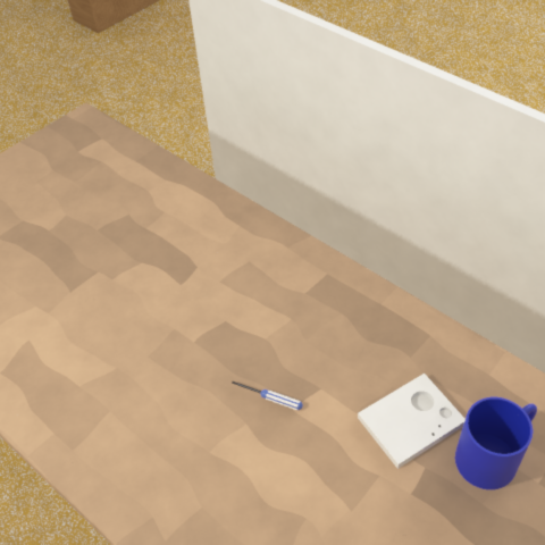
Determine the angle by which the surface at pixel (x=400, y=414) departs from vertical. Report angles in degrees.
Approximately 90 deg.
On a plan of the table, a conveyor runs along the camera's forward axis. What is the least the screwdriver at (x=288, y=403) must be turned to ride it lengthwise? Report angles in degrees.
Approximately 62 deg.
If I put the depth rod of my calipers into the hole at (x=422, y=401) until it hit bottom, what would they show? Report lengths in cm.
Approximately 1 cm.
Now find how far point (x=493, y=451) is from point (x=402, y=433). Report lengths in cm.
Approximately 12 cm.
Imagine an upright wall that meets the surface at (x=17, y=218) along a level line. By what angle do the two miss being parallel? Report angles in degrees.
Approximately 90 deg.
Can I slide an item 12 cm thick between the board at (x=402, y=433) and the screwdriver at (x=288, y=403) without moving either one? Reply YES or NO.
NO.
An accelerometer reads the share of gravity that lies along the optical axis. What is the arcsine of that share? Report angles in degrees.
Approximately 49 deg.
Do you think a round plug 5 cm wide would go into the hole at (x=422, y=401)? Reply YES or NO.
NO.
